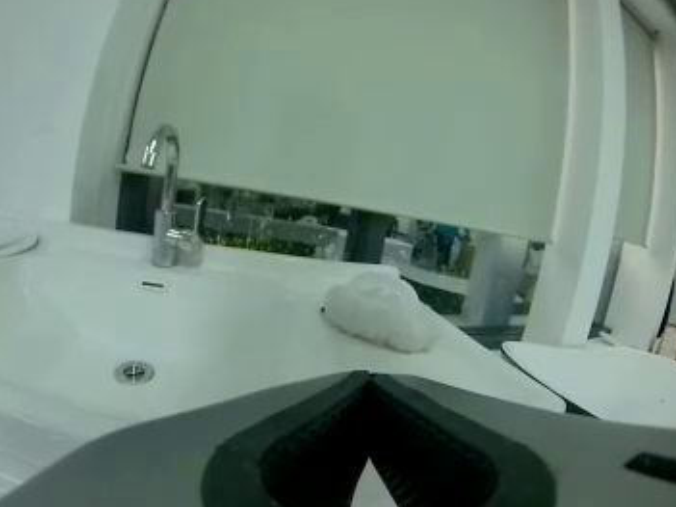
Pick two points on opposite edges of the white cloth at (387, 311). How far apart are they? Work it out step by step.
True size ≈ 17.2 cm
Endpoints: (328, 291), (438, 328)
Size in pixels = √((438 - 328)² + (328 - 291)²) = 116 px
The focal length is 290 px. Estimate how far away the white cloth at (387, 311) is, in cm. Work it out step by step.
Depth = focal length · true size / size in pixels = 290 · 17.2 / 116 = 43.0 cm
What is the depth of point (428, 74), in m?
0.87
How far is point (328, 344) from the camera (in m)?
0.39
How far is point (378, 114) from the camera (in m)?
0.83
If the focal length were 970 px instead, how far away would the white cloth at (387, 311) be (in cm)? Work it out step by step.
Depth = focal length · true size / size in pixels = 970 · 17.2 / 116 = 143.8 cm
